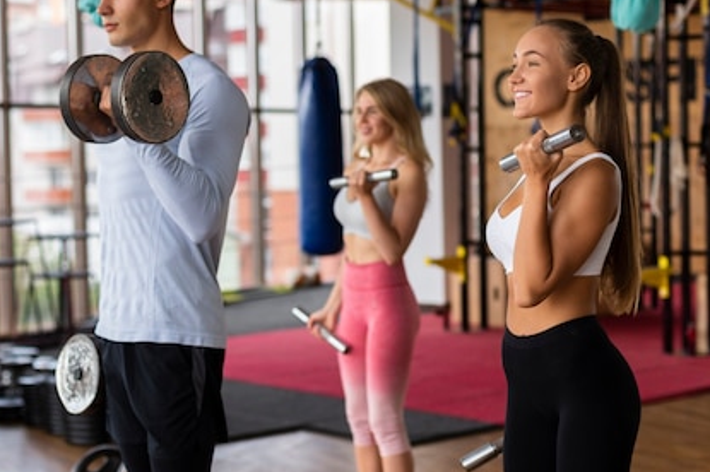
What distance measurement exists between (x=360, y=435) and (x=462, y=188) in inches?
205

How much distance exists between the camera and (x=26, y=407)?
6.05m

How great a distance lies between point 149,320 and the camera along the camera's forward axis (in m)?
2.38

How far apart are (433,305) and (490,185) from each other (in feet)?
3.35

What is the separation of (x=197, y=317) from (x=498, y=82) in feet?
26.5

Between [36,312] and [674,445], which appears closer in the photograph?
[674,445]

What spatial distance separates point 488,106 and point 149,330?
848 centimetres

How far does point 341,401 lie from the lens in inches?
253

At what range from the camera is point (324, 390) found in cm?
678

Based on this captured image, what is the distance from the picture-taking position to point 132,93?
7.30 ft

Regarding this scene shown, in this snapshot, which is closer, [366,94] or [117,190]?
[117,190]

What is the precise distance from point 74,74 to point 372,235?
1.45m

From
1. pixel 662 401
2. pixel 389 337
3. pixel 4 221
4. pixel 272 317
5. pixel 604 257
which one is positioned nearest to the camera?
pixel 604 257

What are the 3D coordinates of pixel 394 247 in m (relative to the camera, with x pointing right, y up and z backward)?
(0.11, -0.03, -3.74)

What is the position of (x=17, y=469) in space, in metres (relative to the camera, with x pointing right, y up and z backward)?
(-1.32, -0.91, -5.23)

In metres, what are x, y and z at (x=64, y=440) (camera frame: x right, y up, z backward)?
(-1.25, -0.88, -5.76)

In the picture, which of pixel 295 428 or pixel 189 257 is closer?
pixel 189 257

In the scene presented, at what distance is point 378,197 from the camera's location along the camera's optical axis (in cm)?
384

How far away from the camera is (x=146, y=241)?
2405mm

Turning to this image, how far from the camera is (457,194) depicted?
1042cm

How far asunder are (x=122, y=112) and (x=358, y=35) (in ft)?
35.7

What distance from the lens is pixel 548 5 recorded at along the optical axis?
9591 mm

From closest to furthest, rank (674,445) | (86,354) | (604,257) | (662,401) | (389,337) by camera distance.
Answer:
(604,257) < (86,354) < (389,337) < (674,445) < (662,401)
